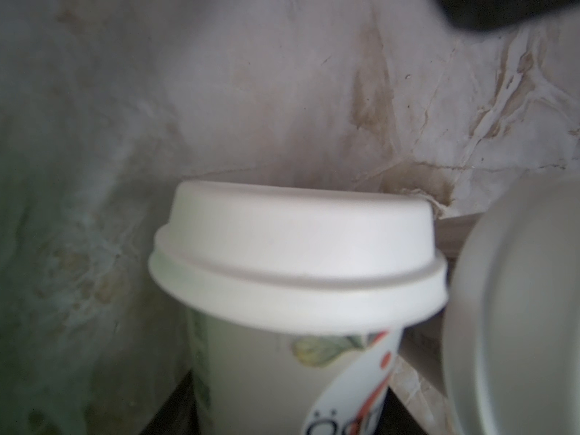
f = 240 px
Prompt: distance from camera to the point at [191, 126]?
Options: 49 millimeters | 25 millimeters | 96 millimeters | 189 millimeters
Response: 96 millimeters

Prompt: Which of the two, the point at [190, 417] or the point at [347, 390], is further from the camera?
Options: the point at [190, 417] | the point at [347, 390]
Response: the point at [190, 417]

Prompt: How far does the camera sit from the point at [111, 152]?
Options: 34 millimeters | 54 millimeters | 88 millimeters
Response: 88 millimeters

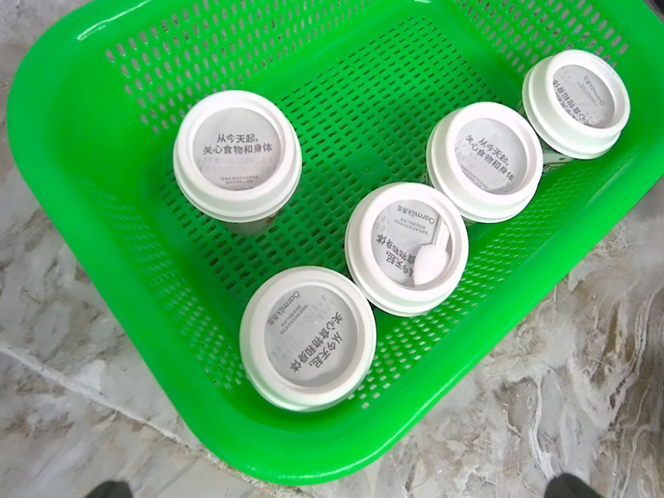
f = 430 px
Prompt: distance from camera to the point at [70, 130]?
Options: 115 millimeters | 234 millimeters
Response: 234 millimeters

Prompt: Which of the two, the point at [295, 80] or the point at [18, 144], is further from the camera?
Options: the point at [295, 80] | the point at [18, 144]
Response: the point at [295, 80]

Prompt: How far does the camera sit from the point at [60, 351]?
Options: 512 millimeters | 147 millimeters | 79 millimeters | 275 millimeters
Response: 275 millimeters

